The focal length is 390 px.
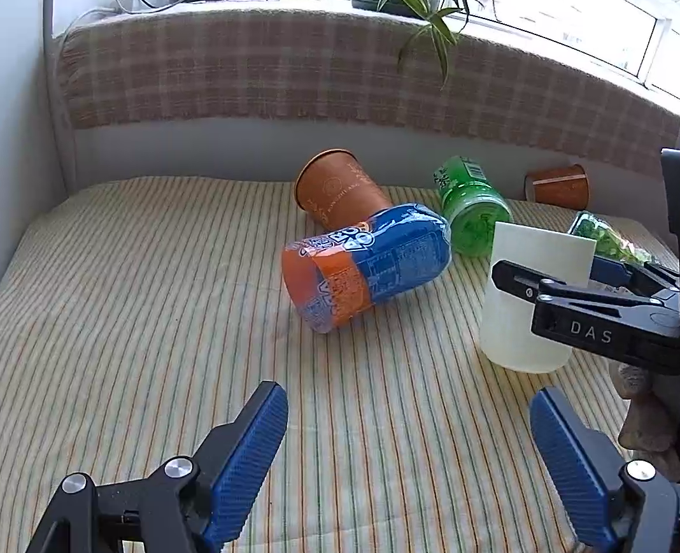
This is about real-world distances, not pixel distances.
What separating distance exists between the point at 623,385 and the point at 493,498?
4.08 inches

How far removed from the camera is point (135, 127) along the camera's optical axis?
0.421 m

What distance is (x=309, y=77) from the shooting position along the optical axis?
1.331ft

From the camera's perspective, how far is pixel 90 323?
263mm

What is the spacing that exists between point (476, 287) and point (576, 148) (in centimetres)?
32.4

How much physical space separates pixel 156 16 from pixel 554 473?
20.08 inches

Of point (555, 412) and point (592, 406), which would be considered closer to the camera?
point (555, 412)

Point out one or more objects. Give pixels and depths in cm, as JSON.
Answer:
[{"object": "green cup", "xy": [471, 210], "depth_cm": 33.5}, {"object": "orange paper cup", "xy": [340, 191], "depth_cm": 33.1}]

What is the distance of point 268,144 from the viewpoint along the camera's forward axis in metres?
0.459

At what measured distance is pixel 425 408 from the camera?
0.787 ft

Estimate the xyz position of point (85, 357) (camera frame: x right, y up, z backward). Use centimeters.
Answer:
(-19.0, -5.6, -24.0)

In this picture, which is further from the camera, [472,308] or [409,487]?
[472,308]

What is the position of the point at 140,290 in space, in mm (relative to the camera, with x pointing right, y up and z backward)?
(-167, -10, -296)

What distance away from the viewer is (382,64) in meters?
0.399

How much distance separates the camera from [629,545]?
0.042 m

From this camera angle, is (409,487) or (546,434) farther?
(409,487)

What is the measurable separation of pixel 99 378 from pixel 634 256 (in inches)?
16.97

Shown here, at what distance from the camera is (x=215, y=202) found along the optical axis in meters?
0.402
